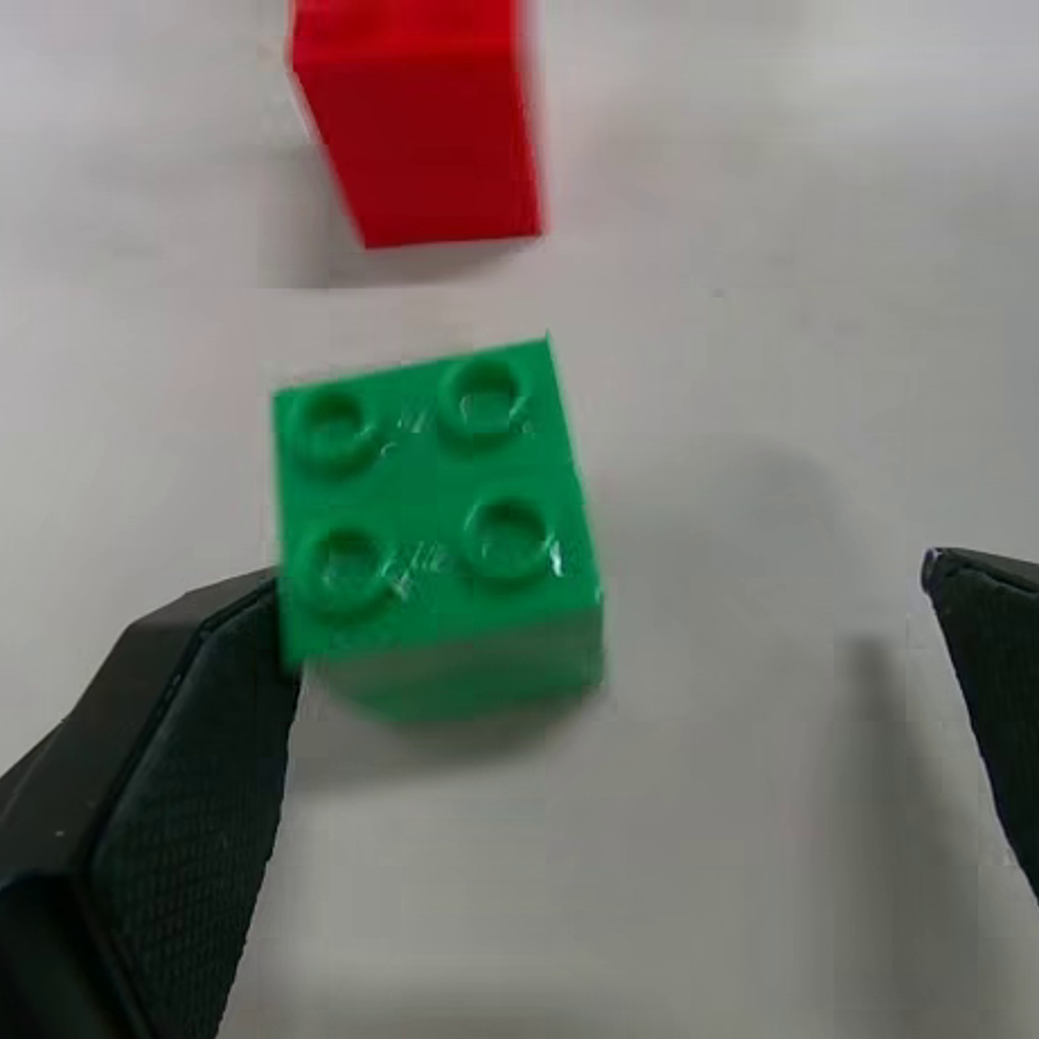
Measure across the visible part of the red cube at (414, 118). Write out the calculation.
Real span: about 3.0 cm
Opposite edges: (312, 126), (532, 110)
Apparent span = sqrt((532 - 312)^2 + (126 - 110)^2) = 221 px
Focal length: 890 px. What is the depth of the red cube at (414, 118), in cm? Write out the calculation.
Distance from the camera = focal length * real span / apparent span = 890 * 3.0 / 221 = 12.1 cm
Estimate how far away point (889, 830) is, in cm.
10.5
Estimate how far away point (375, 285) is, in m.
0.136
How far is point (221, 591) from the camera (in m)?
0.092
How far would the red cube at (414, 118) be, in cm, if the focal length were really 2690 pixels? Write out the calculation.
Distance from the camera = focal length * real span / apparent span = 2690 * 3.0 / 221 = 36.5 cm
